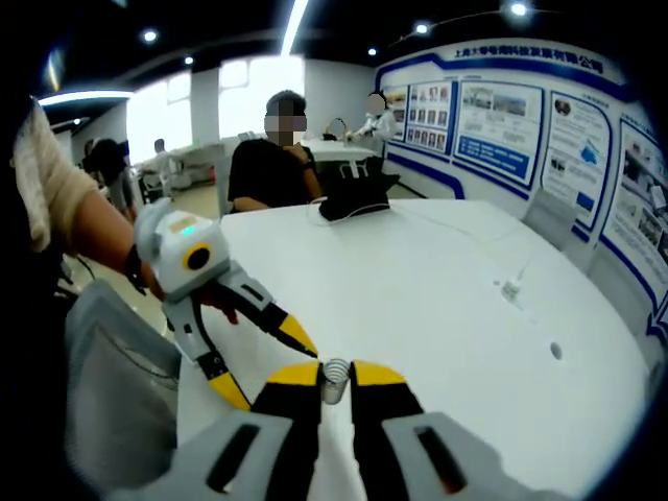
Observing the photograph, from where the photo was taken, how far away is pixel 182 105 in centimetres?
269.7

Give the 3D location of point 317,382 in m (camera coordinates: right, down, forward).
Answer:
(-0.008, 0.051, 0.078)

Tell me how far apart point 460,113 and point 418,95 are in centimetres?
100.9

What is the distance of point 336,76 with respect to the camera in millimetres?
3387

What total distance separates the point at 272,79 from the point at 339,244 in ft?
14.73

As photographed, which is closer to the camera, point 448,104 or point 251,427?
point 251,427

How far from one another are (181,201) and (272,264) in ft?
12.27

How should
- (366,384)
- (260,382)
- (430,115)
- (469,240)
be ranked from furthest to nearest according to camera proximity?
(430,115) → (469,240) → (260,382) → (366,384)

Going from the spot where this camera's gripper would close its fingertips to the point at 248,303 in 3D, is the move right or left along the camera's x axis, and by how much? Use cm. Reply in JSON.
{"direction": "left", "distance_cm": 9.0}

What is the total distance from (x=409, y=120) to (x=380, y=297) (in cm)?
371.7

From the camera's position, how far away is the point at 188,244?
0.14 meters

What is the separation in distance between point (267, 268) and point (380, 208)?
41.8 centimetres

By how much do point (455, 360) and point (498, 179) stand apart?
7.882 feet

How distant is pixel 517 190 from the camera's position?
158.2 cm

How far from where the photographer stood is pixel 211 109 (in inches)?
118.55

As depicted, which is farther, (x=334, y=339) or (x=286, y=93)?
(x=286, y=93)

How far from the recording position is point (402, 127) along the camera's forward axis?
3255 mm

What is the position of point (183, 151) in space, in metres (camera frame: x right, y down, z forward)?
(-2.968, -2.037, 3.070)

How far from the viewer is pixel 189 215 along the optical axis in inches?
6.20

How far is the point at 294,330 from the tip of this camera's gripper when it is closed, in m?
0.09

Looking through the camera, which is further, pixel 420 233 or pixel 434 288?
pixel 420 233

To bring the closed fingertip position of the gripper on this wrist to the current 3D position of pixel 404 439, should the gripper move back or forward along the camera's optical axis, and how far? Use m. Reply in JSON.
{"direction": "back", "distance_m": 0.082}

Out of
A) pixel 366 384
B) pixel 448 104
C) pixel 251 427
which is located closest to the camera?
pixel 251 427

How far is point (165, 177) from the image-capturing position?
2838mm

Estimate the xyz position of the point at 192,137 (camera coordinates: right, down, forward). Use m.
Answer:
(-2.899, -2.411, 3.175)

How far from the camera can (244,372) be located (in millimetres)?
229

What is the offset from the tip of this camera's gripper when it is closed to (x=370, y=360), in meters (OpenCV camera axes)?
(0.037, 0.070, 0.131)
